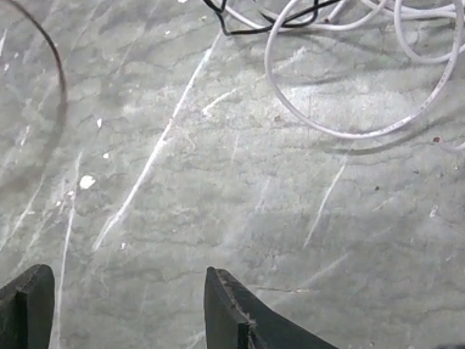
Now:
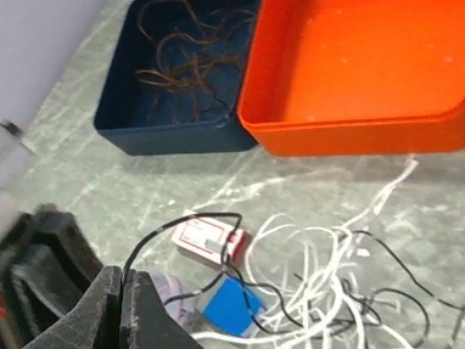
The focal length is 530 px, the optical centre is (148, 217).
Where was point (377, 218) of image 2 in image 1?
out of view
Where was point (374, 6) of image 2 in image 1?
out of view
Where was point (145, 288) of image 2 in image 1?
on the gripper
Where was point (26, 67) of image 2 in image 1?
out of view
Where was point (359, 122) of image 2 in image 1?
out of view
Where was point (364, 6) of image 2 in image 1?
out of view
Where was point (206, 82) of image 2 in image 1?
out of view
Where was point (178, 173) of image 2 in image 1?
out of view
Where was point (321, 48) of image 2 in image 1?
out of view
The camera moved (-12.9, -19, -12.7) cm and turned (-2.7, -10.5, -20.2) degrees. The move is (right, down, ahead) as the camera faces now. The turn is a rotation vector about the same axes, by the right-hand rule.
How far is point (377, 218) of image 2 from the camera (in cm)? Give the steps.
Match in image 1: out of view, so can't triangulate
Depth ≈ 42.4 cm
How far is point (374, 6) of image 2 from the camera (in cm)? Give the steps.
Match in image 1: out of view, so can't triangulate
Depth ≈ 49.3 cm
